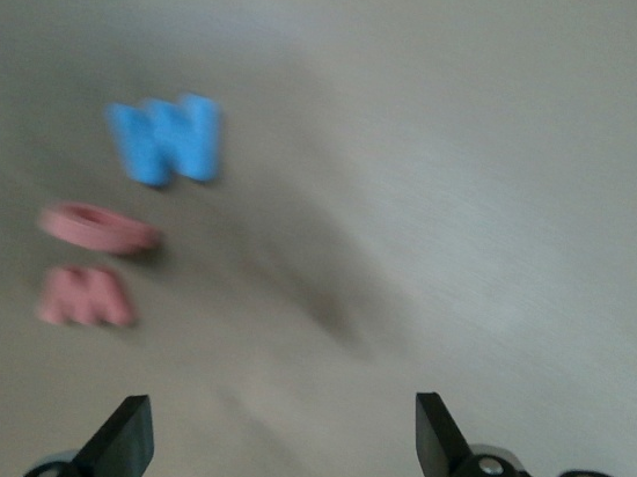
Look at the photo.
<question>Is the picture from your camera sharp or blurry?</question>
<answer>Blurry</answer>
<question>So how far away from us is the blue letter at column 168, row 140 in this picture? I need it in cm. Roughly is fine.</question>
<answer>18 cm</answer>
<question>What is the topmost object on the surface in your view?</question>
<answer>A blue letter-shaped piece</answer>
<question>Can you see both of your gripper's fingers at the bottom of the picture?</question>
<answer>Yes, two dark gripper fingers are visible along the bottom edge.</answer>
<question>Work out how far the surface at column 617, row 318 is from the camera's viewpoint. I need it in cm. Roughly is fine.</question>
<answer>20 cm</answer>
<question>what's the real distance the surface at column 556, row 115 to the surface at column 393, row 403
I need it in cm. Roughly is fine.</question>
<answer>14 cm</answer>
